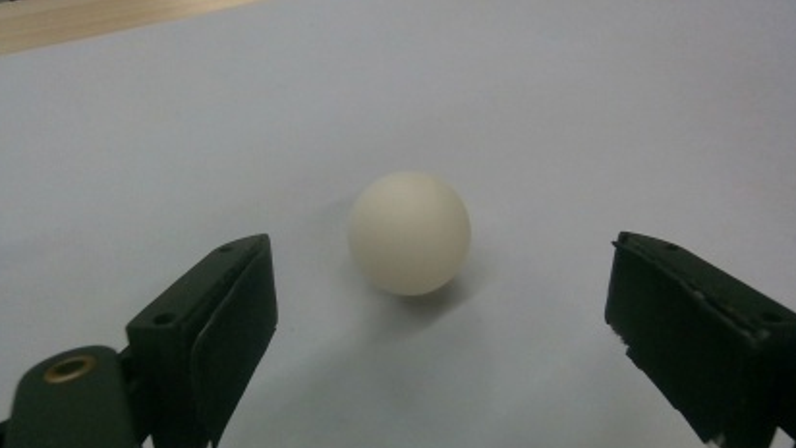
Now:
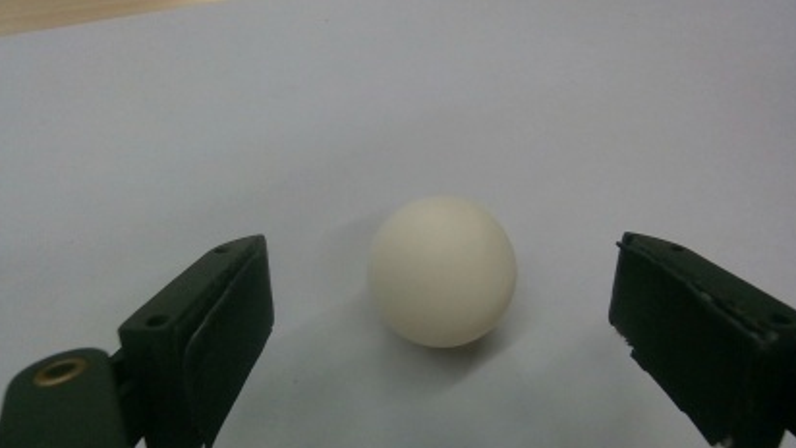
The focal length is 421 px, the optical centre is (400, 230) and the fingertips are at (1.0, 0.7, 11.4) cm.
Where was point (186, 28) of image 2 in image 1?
[185, 36]
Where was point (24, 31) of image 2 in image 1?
[36, 47]
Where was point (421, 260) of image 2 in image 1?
[391, 225]
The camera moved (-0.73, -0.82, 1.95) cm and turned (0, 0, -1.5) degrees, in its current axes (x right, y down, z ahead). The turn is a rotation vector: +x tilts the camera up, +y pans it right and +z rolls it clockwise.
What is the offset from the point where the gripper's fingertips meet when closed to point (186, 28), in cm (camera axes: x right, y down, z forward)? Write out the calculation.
Match in image 1: (185, 36)
Lens distortion: small
Without the rotation = (185, 36) rotated by (0, 0, 1.5) degrees = (190, 30)
Disparity in x = 190 - 186 = 4 px, too small to triangulate
Depth: about 20.0 cm
Right of the camera: about -10.3 cm
Down from the camera: about -9.7 cm
From the fingertips = (right, down, depth) - fingertips = (-10.3, -9.7, 20.0) - (1.0, 0.7, 11.4) = (-11.3, -10.4, 8.6) cm
Between the fingers? no
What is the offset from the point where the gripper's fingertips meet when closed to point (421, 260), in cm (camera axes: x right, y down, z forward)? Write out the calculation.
Match in image 1: (391, 225)
Lens distortion: small
Without the rotation = (391, 225) rotated by (0, 0, 1.5) degrees = (391, 225)
Disparity in y = 225 - 260 = -35 px
Pixels from centre = 225 - 230 = -5 px
Depth = (focal length * move down - pixels from centre * move ahead) / disparity = (421 * (-0.82) - (-5) * 1.95) / (-35) = (-345.22 - (-9.75)) / (-35) = -335.47 / (-35) = 9.6 cm
Right of the camera = (x - centre x) * depth / focal length = (421 - 400) * 9.6 / 421 = 0.5 cm
Down from the camera = (y - centre y) * depth / focal length = (260 - 230) * 9.6 / 421 = 0.7 cm
From the fingertips = (right, down, depth) - fingertips = (0.5, 0.7, 9.6) - (1.0, 0.7, 11.4) = (-0.5, 0.0, -1.8) cm
Between the fingers? yes
